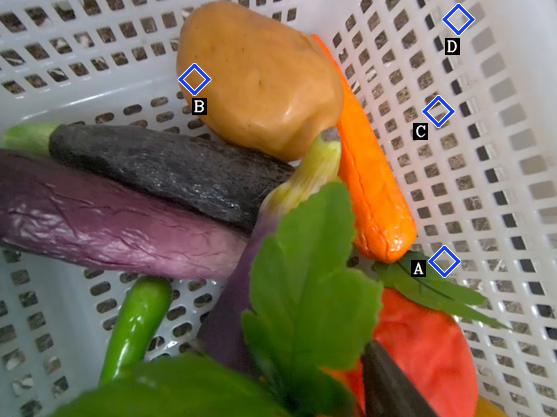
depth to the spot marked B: 129 millimetres
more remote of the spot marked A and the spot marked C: The spot marked A
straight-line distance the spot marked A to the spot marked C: 79 millimetres
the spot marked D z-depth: 113 millimetres
